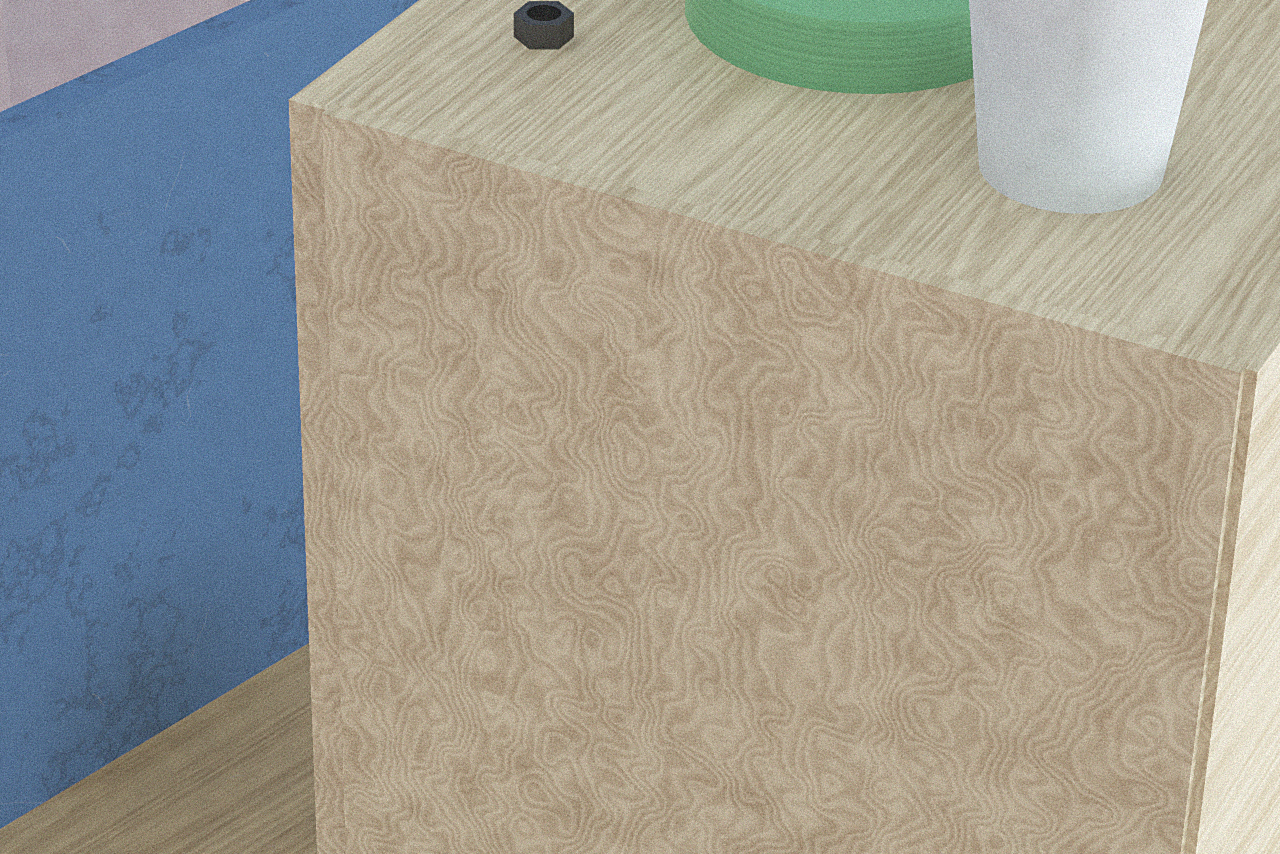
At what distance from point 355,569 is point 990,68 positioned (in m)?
0.276

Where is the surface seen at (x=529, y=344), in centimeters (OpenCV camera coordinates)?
(-3.3, -2.4, 111.0)

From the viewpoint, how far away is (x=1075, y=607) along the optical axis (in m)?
1.059

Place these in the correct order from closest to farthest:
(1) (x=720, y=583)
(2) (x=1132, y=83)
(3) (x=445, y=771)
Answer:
(2) (x=1132, y=83), (1) (x=720, y=583), (3) (x=445, y=771)

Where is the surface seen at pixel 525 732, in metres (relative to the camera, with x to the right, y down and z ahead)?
(-0.036, 0.097, 1.190)

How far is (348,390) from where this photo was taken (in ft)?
3.787

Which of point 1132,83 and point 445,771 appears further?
point 445,771

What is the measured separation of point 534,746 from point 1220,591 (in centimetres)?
25.4

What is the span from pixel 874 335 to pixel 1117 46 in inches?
4.10

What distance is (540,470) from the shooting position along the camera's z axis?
1132mm

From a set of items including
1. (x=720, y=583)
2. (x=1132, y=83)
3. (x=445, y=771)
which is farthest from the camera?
(x=445, y=771)

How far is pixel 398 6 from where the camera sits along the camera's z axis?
181.7 centimetres

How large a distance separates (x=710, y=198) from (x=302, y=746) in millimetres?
871

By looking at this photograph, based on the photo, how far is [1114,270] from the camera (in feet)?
3.406

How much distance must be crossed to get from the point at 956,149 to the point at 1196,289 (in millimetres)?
98

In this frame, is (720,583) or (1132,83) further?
(720,583)

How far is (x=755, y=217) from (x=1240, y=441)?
15.2cm

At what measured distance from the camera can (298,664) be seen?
1.944 metres

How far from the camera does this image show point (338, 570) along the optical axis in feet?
3.921

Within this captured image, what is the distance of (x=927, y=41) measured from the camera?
3.659 feet

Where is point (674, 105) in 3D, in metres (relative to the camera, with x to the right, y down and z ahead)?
(0.010, -0.096, 1.114)

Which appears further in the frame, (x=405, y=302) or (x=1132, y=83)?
(x=405, y=302)

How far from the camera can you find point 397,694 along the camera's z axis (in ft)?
3.969
